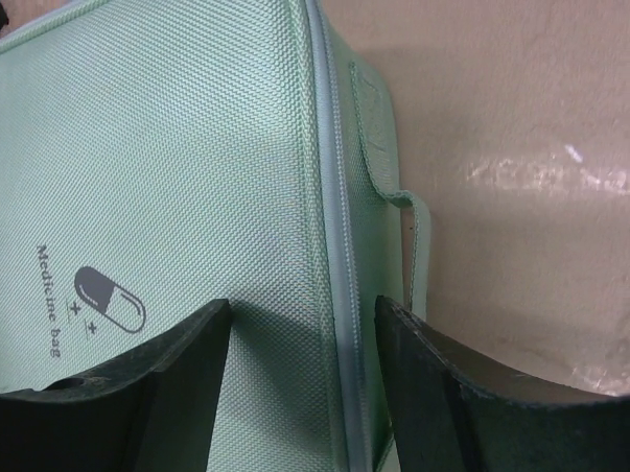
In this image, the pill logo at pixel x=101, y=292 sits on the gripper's left.
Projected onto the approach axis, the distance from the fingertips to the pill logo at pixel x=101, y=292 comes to 1.7 centimeters.
